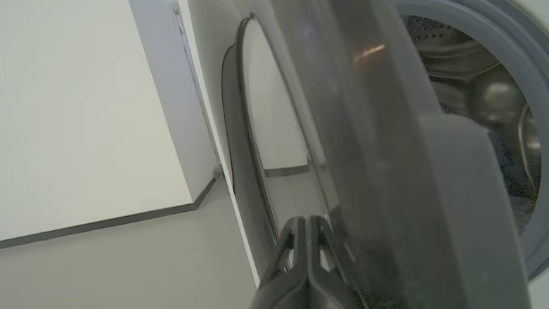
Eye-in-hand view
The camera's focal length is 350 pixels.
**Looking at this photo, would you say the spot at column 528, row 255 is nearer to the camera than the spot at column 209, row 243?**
yes

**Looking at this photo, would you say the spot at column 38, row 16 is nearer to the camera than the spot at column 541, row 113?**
no

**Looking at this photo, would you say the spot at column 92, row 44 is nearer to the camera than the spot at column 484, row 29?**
no

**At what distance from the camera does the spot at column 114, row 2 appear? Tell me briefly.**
The depth is 4.5 feet.

